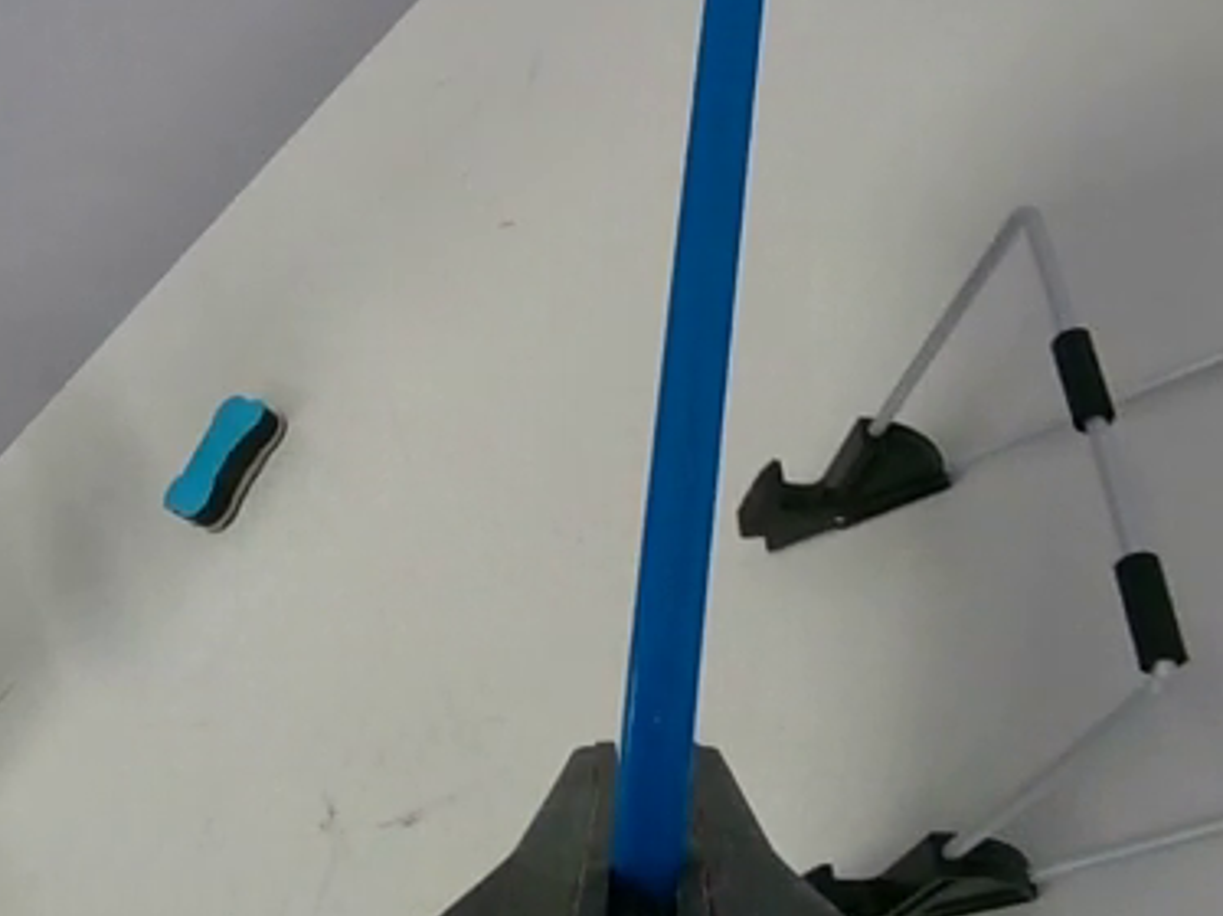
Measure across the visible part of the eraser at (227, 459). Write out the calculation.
True size ≈ 7.1 cm
Opposite edges: (190, 520), (262, 403)
Size in pixels = sqrt((262 - 190)^2 + (520 - 403)^2) = 137 px
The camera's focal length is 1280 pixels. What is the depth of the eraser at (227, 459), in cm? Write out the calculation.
Distance = focal length * true size / size in pixels = 1280 * 7.1 / 137 = 66.3 cm
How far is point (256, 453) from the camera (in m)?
0.667
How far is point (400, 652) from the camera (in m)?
0.550
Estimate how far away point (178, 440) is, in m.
0.729
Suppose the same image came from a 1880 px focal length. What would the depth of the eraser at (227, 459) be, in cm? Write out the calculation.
Distance = focal length * true size / size in pixels = 1880 * 7.1 / 137 = 97.4 cm
